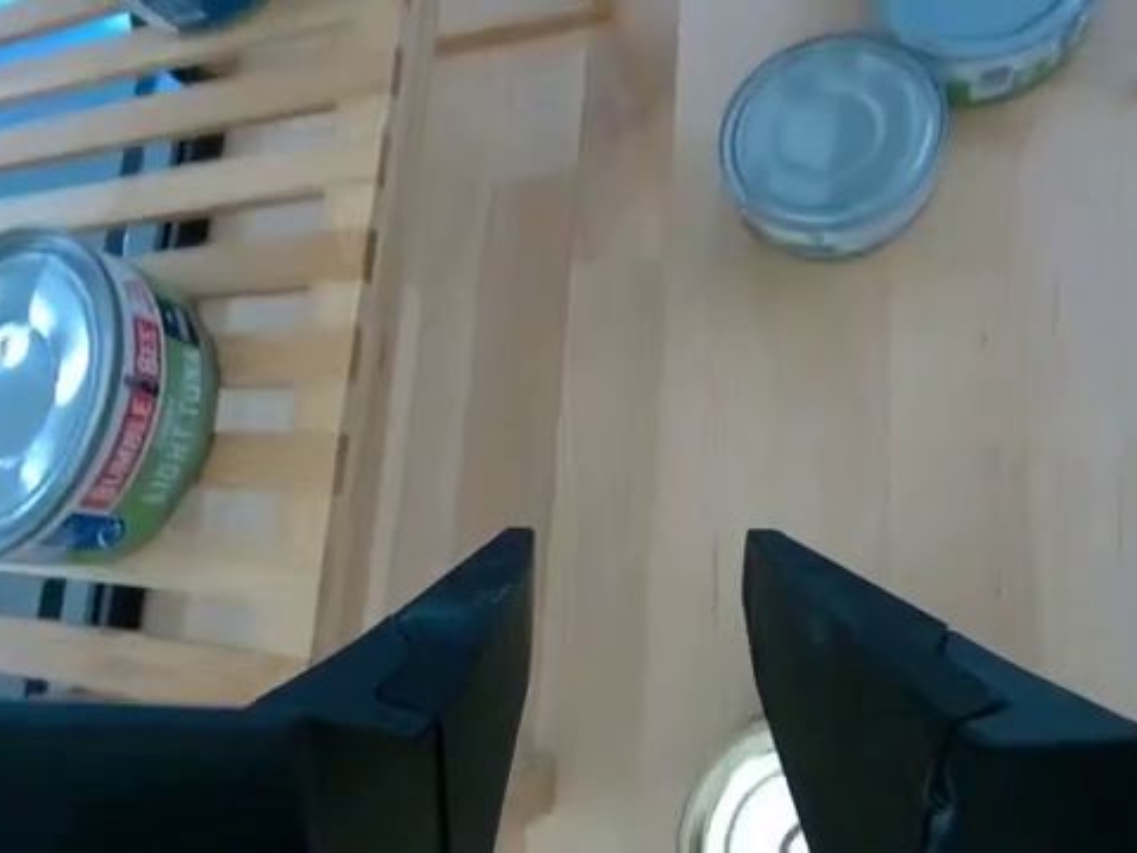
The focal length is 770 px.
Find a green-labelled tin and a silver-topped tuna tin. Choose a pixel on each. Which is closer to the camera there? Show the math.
Green-labelled tin: at (46, 413), depth ≈ 18.7 cm
Silver-topped tuna tin: at (834, 122), depth ≈ 30.3 cm
Comparison: 18.7 < 30.3
Closer to the camera: green-labelled tin
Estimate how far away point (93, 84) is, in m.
0.256
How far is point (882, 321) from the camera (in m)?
0.308
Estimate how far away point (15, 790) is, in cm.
3.5
